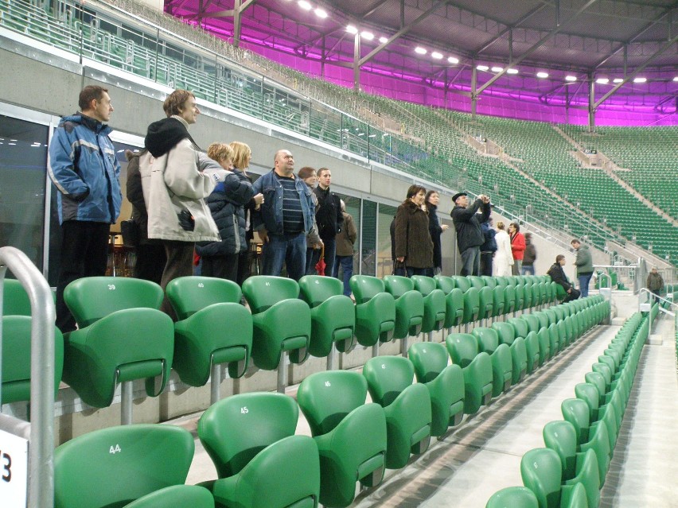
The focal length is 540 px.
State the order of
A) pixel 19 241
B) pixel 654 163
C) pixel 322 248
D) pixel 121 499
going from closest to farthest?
pixel 121 499, pixel 19 241, pixel 322 248, pixel 654 163

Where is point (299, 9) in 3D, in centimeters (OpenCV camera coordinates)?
(-145, -901, 1994)

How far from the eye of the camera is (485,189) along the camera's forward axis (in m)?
12.4

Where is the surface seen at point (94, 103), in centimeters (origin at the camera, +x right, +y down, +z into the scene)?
(-111, -68, 246)

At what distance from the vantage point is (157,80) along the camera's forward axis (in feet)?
14.5

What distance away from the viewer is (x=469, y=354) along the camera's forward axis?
107 inches

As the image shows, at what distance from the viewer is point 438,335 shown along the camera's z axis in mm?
4574

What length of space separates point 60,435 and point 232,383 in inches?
33.0

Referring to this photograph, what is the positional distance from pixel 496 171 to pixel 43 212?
13.8 metres

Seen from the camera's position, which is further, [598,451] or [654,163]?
[654,163]

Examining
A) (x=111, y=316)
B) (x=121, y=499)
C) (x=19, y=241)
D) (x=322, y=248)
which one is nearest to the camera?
(x=121, y=499)

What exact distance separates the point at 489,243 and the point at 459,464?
4681 mm

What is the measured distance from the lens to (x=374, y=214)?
24.8 feet

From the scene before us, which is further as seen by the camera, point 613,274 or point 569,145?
point 569,145

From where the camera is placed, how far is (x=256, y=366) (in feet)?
8.15

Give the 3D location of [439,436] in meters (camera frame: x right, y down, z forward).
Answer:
(0.44, 0.79, 2.35)

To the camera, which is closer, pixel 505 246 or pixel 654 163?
pixel 505 246

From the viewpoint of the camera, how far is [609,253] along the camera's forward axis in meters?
12.2

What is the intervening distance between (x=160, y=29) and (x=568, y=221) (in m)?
11.0

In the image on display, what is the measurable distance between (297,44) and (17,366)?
22.3m

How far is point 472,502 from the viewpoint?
1.90 m

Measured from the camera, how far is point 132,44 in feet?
13.9

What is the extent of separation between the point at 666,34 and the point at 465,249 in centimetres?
2357
